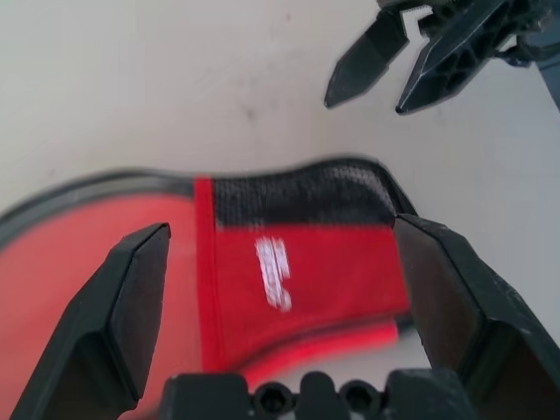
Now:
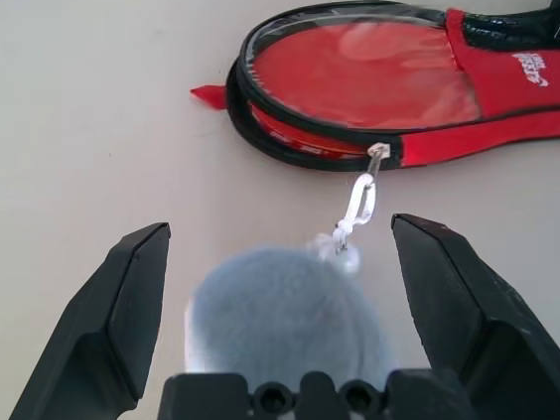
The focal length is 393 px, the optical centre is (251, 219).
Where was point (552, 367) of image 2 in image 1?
on the gripper
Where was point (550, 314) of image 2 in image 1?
out of view
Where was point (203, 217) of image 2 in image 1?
hidden
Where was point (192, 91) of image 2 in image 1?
hidden
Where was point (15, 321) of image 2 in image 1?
out of view
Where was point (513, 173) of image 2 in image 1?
[536, 264]
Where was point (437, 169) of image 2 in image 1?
hidden
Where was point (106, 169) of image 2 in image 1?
hidden
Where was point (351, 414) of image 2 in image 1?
on the gripper
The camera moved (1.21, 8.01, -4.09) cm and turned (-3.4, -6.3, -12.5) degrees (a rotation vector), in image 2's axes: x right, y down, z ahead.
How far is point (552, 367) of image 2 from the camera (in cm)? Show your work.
Match in image 1: it moves with the camera, so can't triangulate
Depth ≈ 6.4 cm
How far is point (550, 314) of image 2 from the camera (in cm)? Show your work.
Match in image 1: out of view, so can't triangulate
Depth ≈ 19.3 cm
